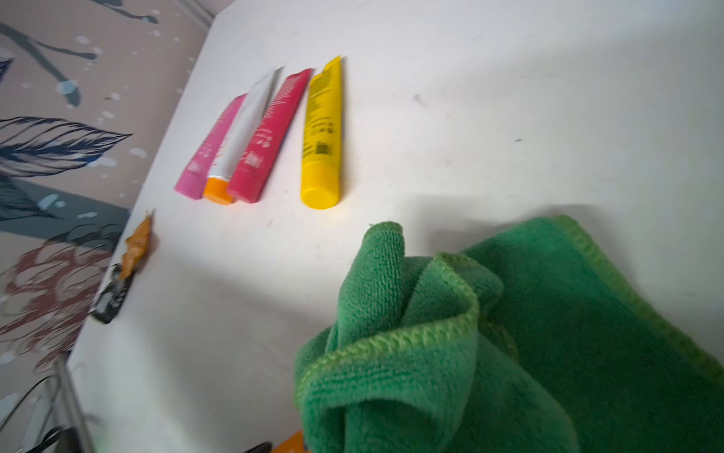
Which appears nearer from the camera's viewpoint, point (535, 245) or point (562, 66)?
point (535, 245)

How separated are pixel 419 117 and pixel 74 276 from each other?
28.73 inches

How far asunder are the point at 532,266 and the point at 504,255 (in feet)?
0.03

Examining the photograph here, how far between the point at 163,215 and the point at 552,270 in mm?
471

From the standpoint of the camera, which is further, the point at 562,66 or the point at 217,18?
the point at 217,18

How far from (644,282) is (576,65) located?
94 millimetres

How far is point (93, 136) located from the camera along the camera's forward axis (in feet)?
1.64

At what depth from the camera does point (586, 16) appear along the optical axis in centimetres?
12.3

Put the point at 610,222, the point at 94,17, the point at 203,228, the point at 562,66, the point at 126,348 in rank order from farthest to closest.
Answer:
1. the point at 94,17
2. the point at 126,348
3. the point at 203,228
4. the point at 562,66
5. the point at 610,222

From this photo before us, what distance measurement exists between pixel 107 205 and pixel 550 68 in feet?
2.45

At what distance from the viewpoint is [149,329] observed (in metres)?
0.31

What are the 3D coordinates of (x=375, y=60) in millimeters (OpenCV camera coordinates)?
(12, -124, 205)

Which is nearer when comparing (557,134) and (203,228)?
(557,134)

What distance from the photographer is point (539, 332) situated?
92 millimetres

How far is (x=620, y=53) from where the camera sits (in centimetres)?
11.0

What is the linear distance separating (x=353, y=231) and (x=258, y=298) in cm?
10.4

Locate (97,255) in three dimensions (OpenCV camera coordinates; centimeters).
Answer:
(-55.8, 5.8, 53.4)

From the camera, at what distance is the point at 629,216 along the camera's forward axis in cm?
9.5

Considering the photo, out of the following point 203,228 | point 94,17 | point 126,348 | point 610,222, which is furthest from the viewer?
point 94,17

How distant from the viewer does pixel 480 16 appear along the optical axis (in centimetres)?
15.9

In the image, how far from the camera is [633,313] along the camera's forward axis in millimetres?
81

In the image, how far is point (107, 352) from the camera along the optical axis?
373mm

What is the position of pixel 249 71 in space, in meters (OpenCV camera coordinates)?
(-0.159, -0.203, 0.359)
